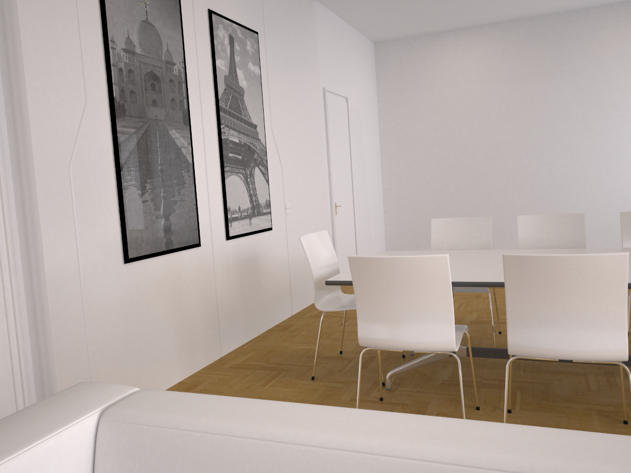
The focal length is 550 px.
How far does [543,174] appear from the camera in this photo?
321 inches

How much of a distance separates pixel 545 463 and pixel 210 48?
3.96 metres

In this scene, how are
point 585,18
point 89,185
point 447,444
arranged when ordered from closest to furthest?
point 447,444 → point 89,185 → point 585,18

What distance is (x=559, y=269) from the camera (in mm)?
2240

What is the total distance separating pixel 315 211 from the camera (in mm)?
6010

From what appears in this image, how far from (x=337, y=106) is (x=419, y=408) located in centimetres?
490

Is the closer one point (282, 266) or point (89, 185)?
point (89, 185)

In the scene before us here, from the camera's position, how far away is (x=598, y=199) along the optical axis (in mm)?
7904

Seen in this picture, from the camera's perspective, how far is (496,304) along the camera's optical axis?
4251mm

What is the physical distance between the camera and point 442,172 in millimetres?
8714

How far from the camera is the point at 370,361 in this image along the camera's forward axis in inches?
152

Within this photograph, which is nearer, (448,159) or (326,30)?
(326,30)

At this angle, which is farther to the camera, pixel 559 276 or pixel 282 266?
pixel 282 266

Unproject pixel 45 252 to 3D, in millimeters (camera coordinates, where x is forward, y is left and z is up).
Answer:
(2742, 1356, -136)

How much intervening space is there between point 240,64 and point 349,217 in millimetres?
3336

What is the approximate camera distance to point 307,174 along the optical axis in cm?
582

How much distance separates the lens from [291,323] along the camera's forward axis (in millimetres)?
5059

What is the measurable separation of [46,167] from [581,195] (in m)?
7.40

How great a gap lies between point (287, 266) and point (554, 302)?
326 cm

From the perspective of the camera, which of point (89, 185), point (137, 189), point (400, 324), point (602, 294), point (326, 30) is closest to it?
point (602, 294)

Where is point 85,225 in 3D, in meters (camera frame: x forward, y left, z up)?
(2.99, 1.26, 0.00)

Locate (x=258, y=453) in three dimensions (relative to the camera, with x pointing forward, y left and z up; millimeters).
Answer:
(949, 99, -397)

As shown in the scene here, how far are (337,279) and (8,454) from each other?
2.27 meters
